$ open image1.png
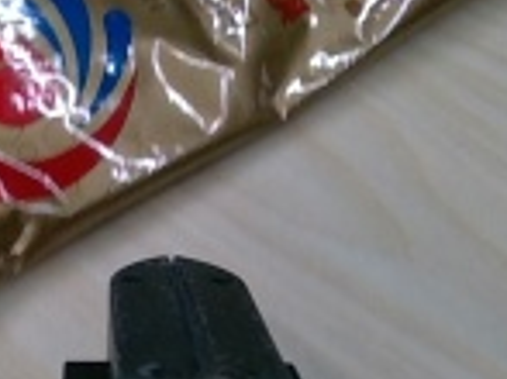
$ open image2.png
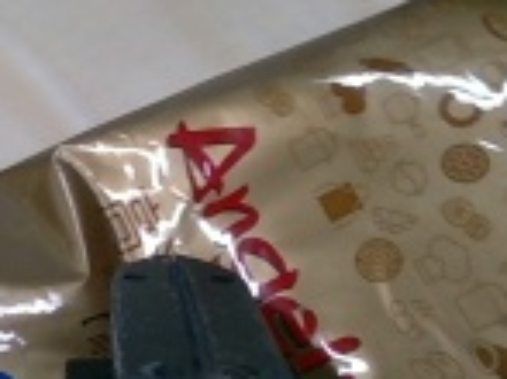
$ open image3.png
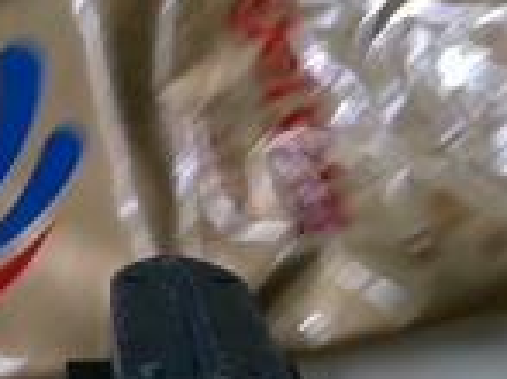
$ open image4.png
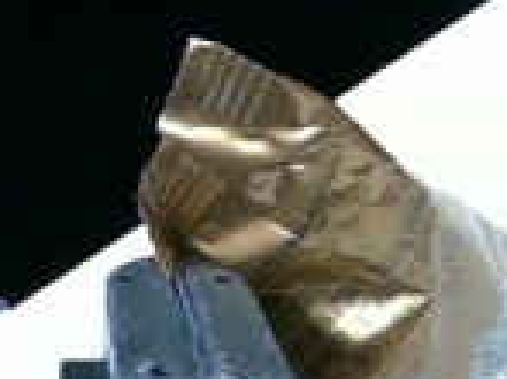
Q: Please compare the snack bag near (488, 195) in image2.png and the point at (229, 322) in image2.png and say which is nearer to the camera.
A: The point at (229, 322) in image2.png
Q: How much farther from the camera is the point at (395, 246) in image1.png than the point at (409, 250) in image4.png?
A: 4.8 centimetres
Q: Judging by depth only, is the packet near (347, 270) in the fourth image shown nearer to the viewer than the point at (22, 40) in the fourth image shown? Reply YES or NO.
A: YES
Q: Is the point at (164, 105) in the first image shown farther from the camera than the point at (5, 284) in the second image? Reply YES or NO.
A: YES
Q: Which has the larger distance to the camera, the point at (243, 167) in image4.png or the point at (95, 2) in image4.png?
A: The point at (95, 2) in image4.png
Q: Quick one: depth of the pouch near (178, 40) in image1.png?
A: Approximately 18.0 centimetres
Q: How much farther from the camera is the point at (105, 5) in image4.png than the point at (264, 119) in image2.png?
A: 91.7 centimetres
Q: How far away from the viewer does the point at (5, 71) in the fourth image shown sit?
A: Approximately 102.1 centimetres
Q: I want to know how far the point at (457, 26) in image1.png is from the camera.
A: Approximately 21.2 centimetres
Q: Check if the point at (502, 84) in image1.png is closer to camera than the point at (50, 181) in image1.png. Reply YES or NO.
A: NO
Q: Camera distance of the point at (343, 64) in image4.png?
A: Approximately 121.5 centimetres
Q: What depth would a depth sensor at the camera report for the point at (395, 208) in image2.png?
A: Approximately 10.6 centimetres
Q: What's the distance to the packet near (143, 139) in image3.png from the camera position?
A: Approximately 14.3 centimetres
